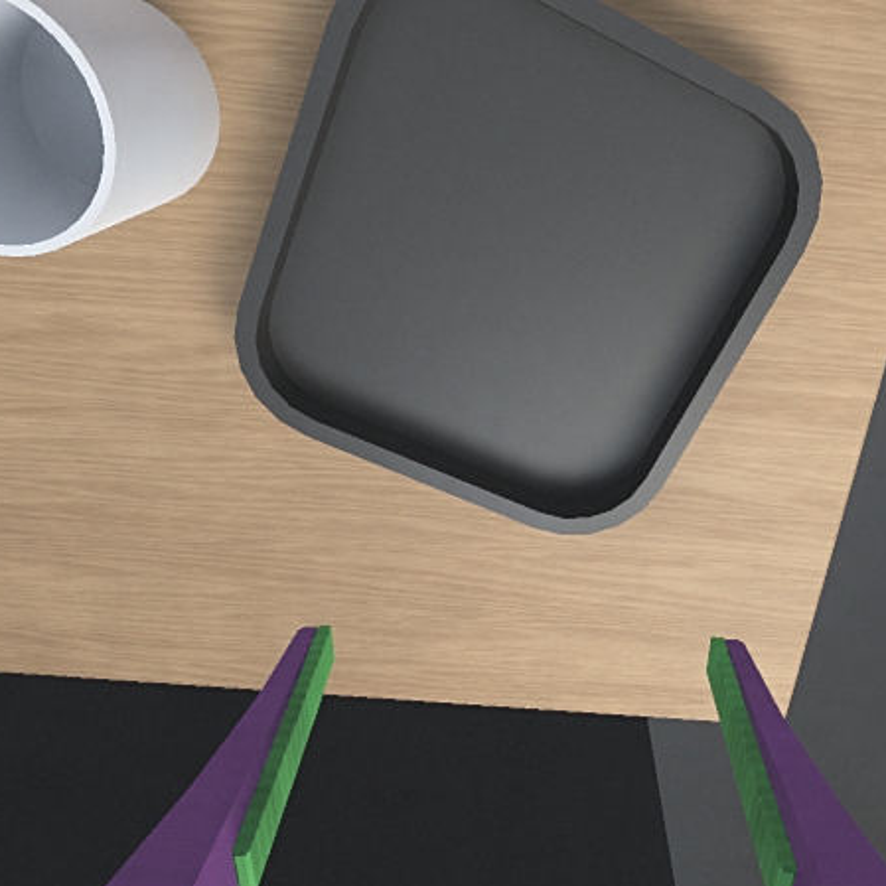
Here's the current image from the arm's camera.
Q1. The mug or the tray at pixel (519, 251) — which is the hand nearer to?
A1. The tray.

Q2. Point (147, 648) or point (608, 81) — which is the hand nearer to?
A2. Point (608, 81).

